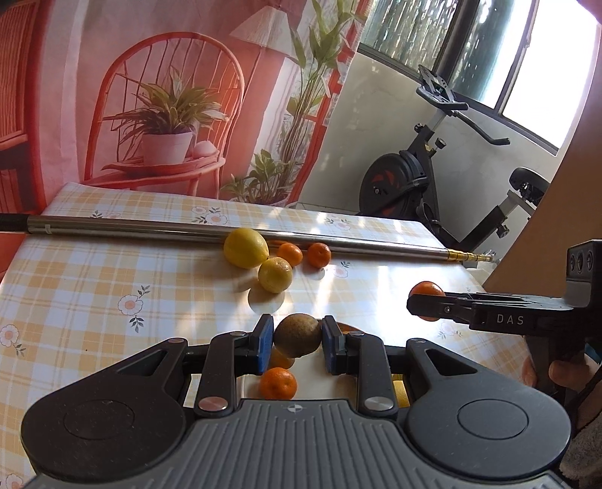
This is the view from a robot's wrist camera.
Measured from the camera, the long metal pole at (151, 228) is thirty-six centimetres away.
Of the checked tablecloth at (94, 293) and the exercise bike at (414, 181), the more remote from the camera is the exercise bike.
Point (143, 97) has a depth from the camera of forty-seven centimetres.
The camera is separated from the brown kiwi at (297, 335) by fourteen centimetres.
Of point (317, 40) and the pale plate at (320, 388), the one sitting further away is point (317, 40).
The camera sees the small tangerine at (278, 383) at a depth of twenty-four centimetres.
